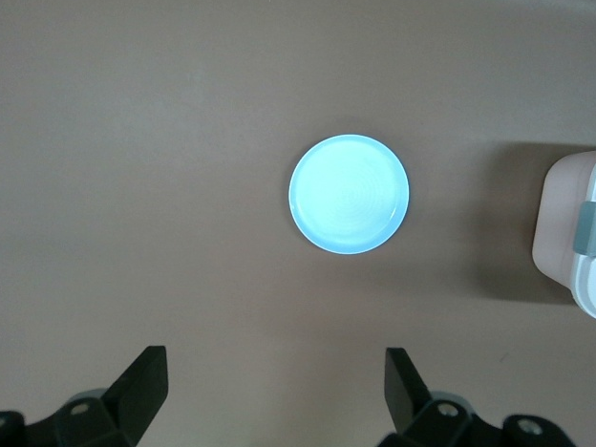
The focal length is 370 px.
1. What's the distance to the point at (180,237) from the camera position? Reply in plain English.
The range from the camera to the point at (180,237) is 0.613 m.
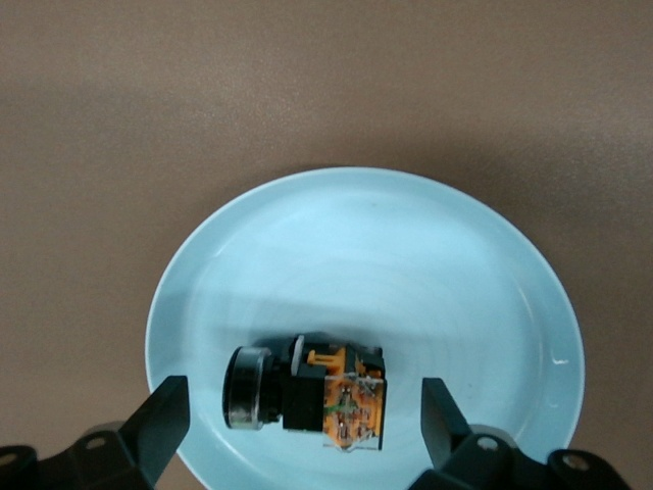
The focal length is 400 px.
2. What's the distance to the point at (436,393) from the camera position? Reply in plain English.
The range from the camera to the point at (436,393) is 0.136 m.
